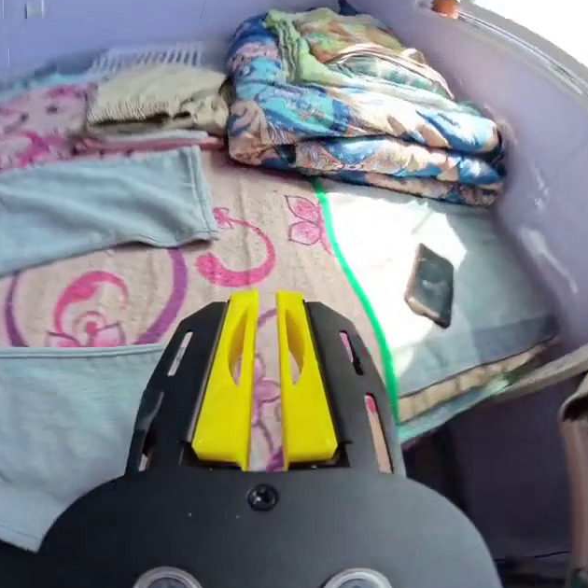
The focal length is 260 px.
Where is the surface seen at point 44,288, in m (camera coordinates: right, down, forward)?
(-0.330, -0.007, 0.251)

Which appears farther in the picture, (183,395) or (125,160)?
(125,160)

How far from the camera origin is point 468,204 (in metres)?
0.62

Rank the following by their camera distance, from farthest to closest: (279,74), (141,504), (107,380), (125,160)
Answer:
(279,74) > (125,160) > (107,380) > (141,504)

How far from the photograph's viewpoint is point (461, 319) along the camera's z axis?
1.370 feet

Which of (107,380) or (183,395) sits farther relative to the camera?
(107,380)

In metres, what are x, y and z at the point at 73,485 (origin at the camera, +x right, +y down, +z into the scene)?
(-0.224, 0.202, 0.167)

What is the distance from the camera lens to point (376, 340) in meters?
0.35

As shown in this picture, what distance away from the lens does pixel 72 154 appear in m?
0.37

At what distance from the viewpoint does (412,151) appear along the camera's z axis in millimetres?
474

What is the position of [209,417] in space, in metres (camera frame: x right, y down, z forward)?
(-0.023, 0.034, 0.065)

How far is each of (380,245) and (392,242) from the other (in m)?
0.04

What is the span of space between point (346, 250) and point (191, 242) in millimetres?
253

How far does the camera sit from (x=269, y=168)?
1.585 feet

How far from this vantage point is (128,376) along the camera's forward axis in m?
0.24

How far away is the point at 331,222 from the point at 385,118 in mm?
240

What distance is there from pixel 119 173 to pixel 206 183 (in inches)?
6.70

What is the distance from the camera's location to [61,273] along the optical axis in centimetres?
26.9

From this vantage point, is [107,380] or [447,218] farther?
[447,218]

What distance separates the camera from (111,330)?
0.859 feet

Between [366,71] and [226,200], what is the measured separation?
0.48 metres

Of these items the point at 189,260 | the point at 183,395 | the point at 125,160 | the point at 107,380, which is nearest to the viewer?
the point at 183,395

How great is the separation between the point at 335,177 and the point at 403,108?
0.720ft
